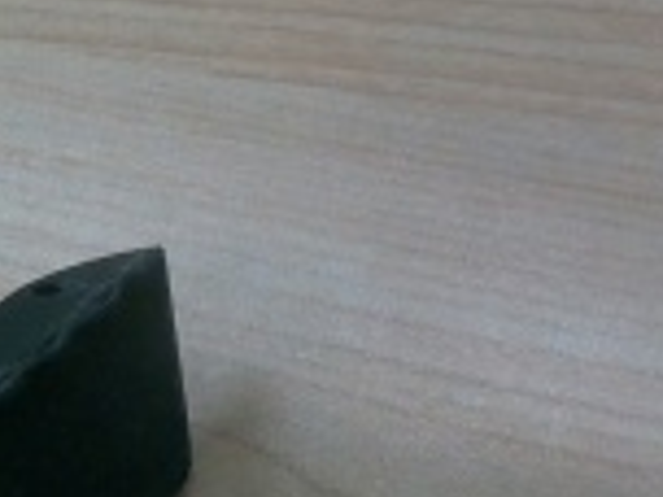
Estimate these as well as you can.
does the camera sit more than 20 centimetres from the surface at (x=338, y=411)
no
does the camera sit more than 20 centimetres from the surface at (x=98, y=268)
no
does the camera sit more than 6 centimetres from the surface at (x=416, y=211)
yes
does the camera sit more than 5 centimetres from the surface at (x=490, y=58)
yes
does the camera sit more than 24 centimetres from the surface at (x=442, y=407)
no
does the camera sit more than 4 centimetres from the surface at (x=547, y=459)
yes
